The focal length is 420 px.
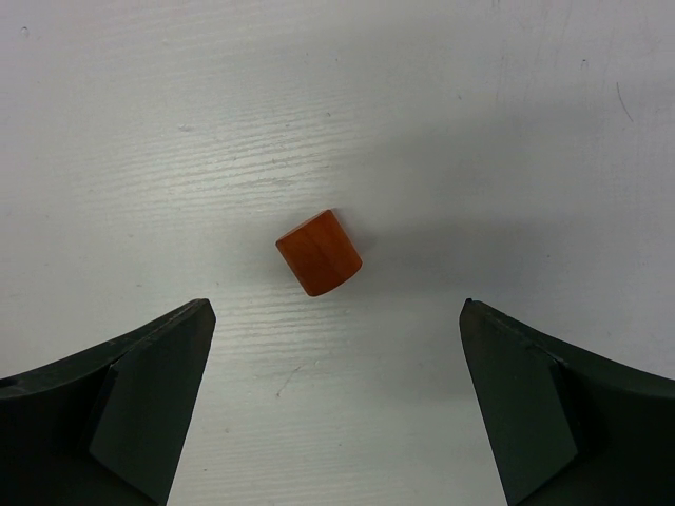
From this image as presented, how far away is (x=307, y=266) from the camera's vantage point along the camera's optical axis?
0.178 metres

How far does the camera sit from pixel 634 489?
0.211 feet

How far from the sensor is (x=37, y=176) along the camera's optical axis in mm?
202

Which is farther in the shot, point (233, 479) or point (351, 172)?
point (233, 479)

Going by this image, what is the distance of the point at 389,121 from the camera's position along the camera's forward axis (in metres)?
0.190

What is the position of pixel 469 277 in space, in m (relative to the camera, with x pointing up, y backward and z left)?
(-0.013, -0.201, -0.066)

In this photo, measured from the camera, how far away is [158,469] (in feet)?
0.349

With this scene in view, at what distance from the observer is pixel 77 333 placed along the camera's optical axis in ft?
0.710

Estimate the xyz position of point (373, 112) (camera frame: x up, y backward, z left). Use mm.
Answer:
(63, -190, -18)

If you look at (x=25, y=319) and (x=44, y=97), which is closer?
(x=44, y=97)

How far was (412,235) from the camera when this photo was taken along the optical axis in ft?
0.653

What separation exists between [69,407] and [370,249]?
0.147 meters

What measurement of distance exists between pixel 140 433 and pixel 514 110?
189mm

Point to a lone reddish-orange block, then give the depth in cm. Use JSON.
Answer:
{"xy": [319, 254], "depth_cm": 17.6}

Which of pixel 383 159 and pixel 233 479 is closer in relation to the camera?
pixel 383 159

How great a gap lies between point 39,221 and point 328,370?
0.164 m

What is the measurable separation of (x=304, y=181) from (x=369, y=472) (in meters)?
0.159

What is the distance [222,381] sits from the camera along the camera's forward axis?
0.714ft
